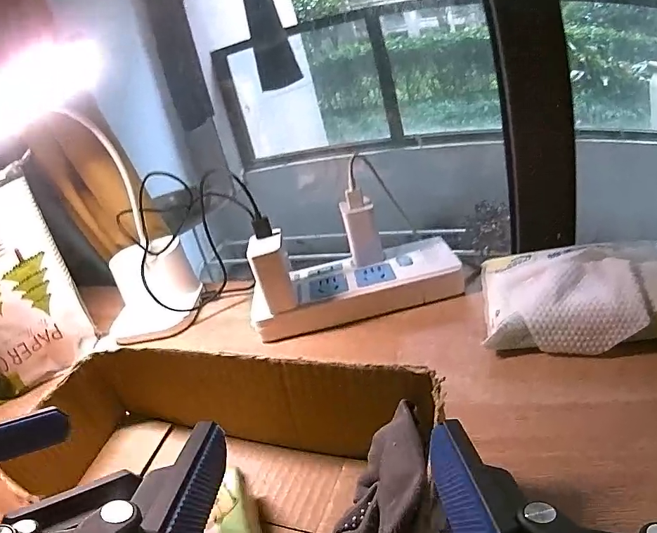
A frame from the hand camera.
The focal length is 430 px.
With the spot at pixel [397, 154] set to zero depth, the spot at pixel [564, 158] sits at -12.2cm.
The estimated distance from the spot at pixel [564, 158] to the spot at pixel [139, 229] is 45.2cm.
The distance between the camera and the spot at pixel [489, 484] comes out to 7.9cm.
